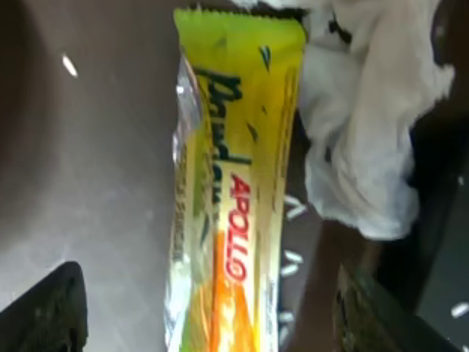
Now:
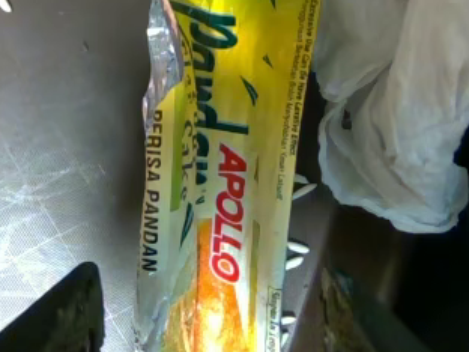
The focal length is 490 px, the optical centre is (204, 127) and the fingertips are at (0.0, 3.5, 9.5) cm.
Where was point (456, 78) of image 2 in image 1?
[394, 125]
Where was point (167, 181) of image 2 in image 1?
[190, 196]
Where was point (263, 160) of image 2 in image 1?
[262, 185]
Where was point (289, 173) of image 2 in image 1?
[280, 193]
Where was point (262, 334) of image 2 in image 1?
[264, 321]
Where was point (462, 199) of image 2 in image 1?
[413, 212]
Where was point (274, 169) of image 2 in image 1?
[270, 191]
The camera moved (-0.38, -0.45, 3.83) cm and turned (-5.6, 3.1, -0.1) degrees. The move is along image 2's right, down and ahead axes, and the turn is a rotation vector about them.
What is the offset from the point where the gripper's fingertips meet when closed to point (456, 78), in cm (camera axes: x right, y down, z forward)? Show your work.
Same point in image 1: (394, 125)
Lens distortion: small
With the camera's turn undone = (394, 125) rotated by (5.6, -3.1, 0.1) degrees = (365, 78)
Disparity in x = 365 - 456 = -91 px
Pixels from centre = 365 - 204 = 161 px
Depth = (focal length * move right - pixels from centre * move ahead) / disparity = (490 * (-0.38) - 161 * 3.83) / (-91) = (-186.2 - 616.63) / (-91) = -802.83 / (-91) = 8.8 cm
Right of the camera = (x - centre x) * depth / focal length = (456 - 204) * 8.8 / 490 = 4.5 cm
Down from the camera = (y - centre y) * depth / focal length = (78 - 127) * 8.8 / 490 = -0.9 cm
Offset = (right, down, depth) - fingertips = (4.5, -0.9, 8.8) - (0.0, 3.5, 9.5) = (4.5, -4.4, -0.7) cm
Between the fingers? no
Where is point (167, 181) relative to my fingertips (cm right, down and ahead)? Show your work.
Same point in image 1: (190, 196)
Lens distortion: small
With the camera's turn undone = (190, 196) rotated by (5.6, -3.1, 0.1) degrees = (164, 148)
Disparity in y = 148 - 181 = -33 px
Pixels from centre = 148 - 127 = 21 px
Depth = (focal length * move down - pixels from centre * move ahead) / disparity = (490 * (-0.45) - 21 * 3.83) / (-33) = (-220.5 - 80.43) / (-33) = -300.93 / (-33) = 9.1 cm
Right of the camera = (x - centre x) * depth / focal length = (167 - 204) * 9.1 / 490 = -0.7 cm
Down from the camera = (y - centre y) * depth / focal length = (181 - 127) * 9.1 / 490 = 1.0 cm
Offset = (right, down, depth) - fingertips = (-0.7, 1.0, 9.1) - (0.0, 3.5, 9.5) = (-0.7, -2.5, -0.4) cm
Between the fingers? no
